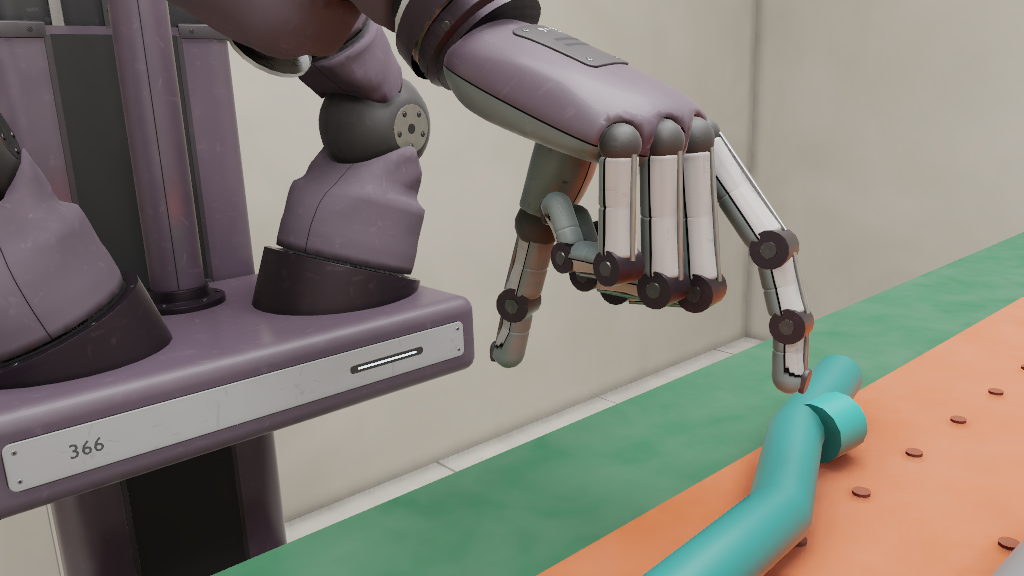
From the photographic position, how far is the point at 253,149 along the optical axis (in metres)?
1.592

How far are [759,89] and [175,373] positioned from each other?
2445mm

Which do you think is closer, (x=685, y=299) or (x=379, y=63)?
(x=685, y=299)

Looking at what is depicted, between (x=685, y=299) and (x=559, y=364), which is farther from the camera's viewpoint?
(x=559, y=364)

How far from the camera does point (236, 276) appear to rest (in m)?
0.953

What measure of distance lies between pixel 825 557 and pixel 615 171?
175 mm

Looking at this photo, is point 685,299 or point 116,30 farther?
point 116,30

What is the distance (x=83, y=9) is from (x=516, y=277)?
0.670 meters

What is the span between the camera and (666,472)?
409 mm

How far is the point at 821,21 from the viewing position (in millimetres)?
2493

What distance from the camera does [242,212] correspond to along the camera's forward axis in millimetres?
952

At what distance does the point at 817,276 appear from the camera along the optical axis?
266.5 centimetres

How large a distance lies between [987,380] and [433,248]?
1.518 metres

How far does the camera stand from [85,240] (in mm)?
640

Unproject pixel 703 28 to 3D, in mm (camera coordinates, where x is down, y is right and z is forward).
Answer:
(-800, 590, 2479)

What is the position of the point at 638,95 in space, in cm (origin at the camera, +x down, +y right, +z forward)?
(-7.1, 4.6, 29.5)

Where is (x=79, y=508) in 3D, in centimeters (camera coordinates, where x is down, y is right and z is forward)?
(24.1, -47.4, 88.0)

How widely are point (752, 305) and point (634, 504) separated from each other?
8.599 feet

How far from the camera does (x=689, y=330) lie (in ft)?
8.800

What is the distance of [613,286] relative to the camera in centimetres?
32.2

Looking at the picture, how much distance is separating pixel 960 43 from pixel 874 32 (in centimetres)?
24.6

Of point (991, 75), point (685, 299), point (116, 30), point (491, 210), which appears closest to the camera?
point (685, 299)

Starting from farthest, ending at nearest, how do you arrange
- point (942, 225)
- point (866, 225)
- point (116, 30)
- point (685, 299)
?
point (866, 225)
point (942, 225)
point (116, 30)
point (685, 299)
